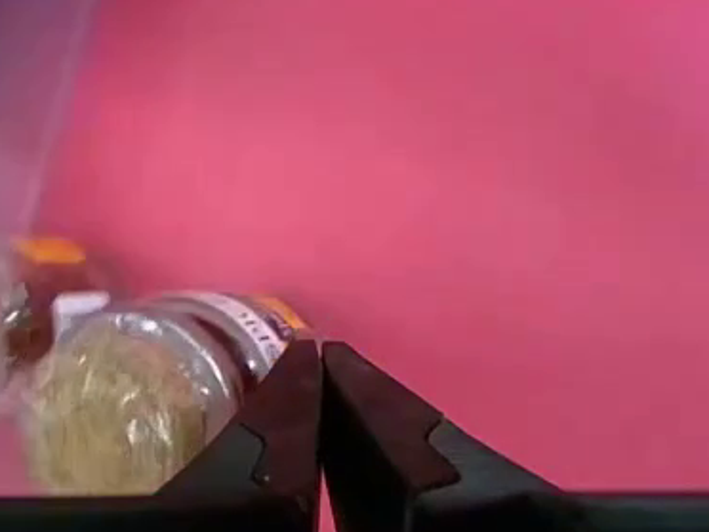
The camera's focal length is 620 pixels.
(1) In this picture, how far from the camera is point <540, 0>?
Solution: 0.128 metres
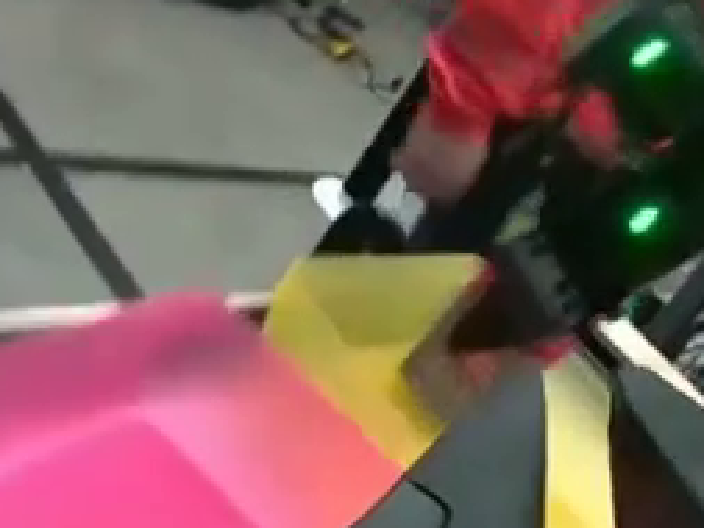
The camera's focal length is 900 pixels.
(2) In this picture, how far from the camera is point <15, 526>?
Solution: 0.348 metres
